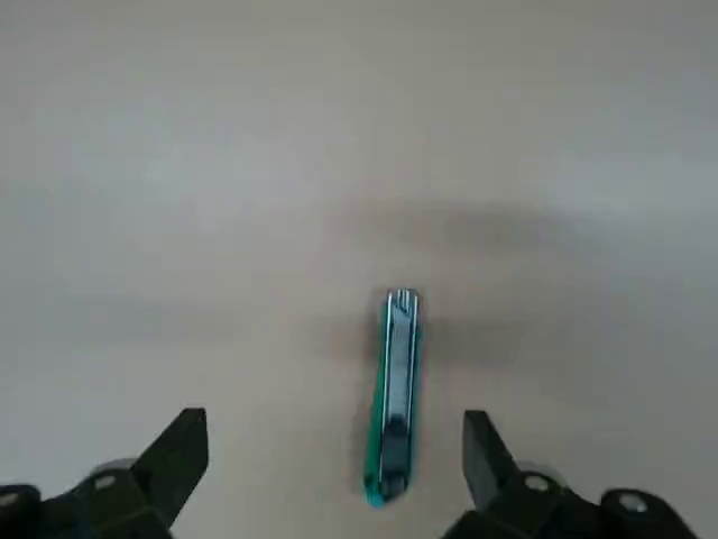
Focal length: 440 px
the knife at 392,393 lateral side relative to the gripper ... right
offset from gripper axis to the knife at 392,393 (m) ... 0.029 to the right and 0.058 down
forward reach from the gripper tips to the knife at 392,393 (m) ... 0.163
